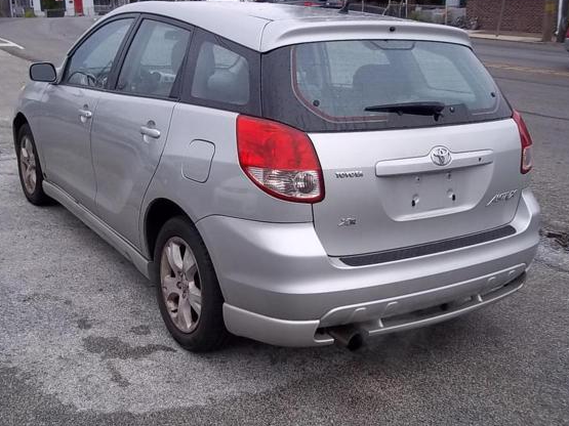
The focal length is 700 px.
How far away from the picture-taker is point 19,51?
1953cm

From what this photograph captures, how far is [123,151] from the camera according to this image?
391 centimetres

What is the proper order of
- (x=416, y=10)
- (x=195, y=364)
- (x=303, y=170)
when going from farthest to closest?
(x=416, y=10), (x=195, y=364), (x=303, y=170)

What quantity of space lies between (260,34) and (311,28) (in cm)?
23

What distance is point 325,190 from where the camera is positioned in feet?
9.58

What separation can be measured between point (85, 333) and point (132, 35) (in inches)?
71.6

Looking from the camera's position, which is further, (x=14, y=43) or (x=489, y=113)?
(x=14, y=43)

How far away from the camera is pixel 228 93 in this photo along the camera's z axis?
10.8 feet

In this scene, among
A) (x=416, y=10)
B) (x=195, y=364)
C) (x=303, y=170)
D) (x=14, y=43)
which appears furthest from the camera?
(x=416, y=10)

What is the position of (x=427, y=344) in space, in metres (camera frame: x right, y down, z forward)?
(0.76, 0.71, 3.76)

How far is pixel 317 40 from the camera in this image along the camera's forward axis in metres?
3.20

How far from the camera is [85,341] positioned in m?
3.67

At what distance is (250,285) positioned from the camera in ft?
9.87

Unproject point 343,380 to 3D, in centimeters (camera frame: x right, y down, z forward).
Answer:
(29, 81, 339)

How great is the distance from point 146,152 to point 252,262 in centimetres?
105

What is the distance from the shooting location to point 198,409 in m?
3.11

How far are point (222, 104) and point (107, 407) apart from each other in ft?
4.82

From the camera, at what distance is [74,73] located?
498cm

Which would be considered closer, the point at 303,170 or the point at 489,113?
the point at 303,170

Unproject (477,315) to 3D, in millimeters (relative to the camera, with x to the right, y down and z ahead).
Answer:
(1132, 606, 4130)

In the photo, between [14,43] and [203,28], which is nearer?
[203,28]

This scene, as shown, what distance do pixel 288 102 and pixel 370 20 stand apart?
763 mm

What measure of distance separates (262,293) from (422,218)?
0.80 metres
